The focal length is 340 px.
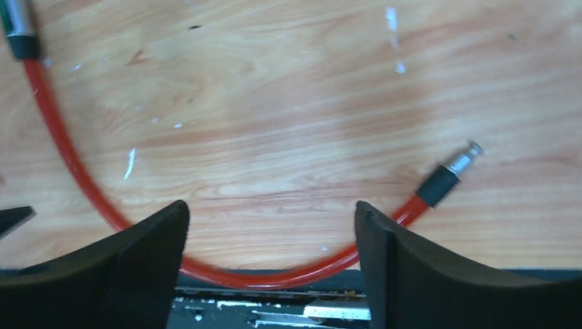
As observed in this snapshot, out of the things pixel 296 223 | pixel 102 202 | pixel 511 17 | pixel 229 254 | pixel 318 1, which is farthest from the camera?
pixel 102 202

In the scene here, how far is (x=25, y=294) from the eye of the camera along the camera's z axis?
2.17 inches

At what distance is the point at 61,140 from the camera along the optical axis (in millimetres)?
342

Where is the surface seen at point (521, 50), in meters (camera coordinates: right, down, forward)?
(0.139, -0.069, 0.205)

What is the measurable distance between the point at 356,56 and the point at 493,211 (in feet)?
0.462

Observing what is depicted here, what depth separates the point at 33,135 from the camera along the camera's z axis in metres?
0.362

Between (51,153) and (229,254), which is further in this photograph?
(51,153)

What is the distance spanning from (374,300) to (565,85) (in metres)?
0.183

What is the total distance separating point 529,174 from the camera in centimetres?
21.6

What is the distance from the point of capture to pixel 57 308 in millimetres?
63

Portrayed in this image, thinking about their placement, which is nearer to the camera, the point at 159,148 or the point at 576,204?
the point at 576,204

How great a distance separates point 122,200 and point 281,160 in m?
0.180

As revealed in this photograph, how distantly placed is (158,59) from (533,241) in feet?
1.039

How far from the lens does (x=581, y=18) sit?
19.3 cm

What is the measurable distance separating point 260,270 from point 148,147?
0.153m

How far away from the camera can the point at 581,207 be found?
0.211m

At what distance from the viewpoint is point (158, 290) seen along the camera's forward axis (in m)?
0.112

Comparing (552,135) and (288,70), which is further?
(288,70)

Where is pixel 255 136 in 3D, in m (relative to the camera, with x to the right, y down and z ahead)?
(-0.029, -0.023, 0.274)

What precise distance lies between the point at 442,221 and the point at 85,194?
0.337 m

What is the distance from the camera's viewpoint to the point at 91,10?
302 mm

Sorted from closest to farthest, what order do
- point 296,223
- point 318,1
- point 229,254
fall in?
point 318,1
point 296,223
point 229,254

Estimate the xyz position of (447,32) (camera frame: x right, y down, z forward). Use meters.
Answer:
(0.100, -0.084, 0.215)
